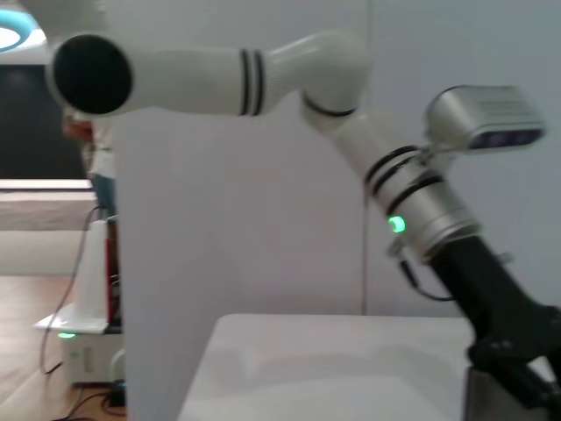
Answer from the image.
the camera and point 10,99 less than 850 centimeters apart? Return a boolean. True
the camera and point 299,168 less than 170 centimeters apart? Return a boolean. True
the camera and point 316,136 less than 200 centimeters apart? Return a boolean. True
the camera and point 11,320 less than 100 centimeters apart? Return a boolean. False
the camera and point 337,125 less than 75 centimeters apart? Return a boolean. True
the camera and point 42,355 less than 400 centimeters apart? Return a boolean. True
